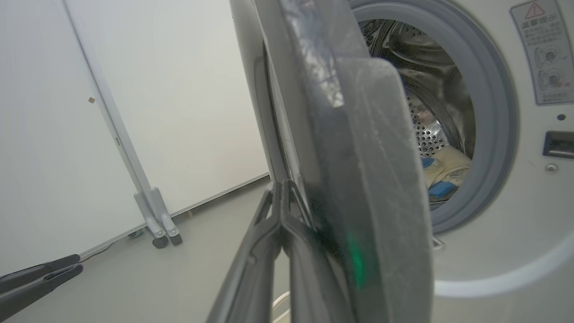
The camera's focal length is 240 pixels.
**Of the point at 462,293 and the white washing machine at 504,253, which lies nearer to the camera? Use a full sentence.**
The point at 462,293 and the white washing machine at 504,253 differ in depth, and the closer of them is the white washing machine at 504,253.

**How far is the point at 84,134 from where the picture was taken? Use a full sentence.**
The point at 84,134 lies at roughly 99.8 centimetres from the camera.

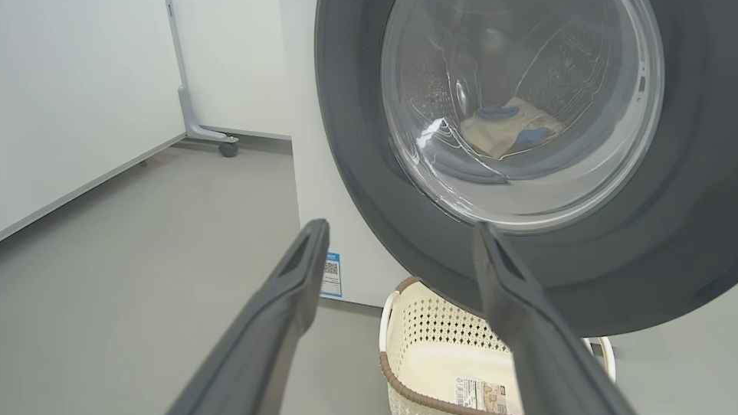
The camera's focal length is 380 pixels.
**Of the basket at 437,408 and the point at 220,63, which lies nearer to the camera? Use a full sentence.**
The basket at 437,408 and the point at 220,63 differ in depth, and the closer of them is the basket at 437,408.

**How far is the point at 243,164 from where the picture was taken? Use a full sentence.**
The point at 243,164 lies at roughly 130.9 centimetres from the camera.

